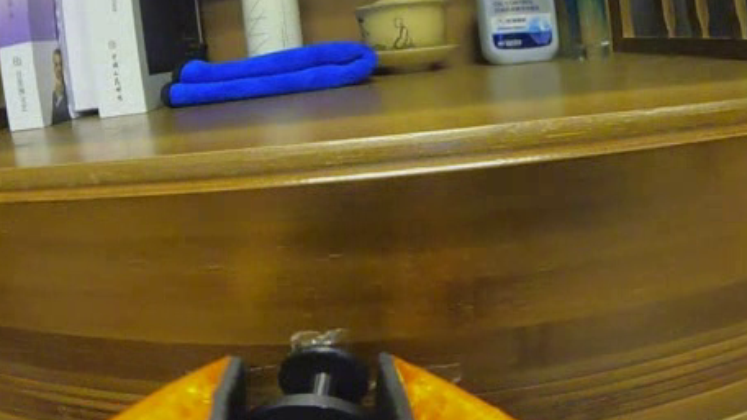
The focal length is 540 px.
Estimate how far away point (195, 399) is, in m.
0.115
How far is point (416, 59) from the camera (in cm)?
40.4
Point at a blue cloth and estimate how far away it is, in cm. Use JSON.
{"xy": [321, 66], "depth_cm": 34.7}
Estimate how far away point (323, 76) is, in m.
0.342
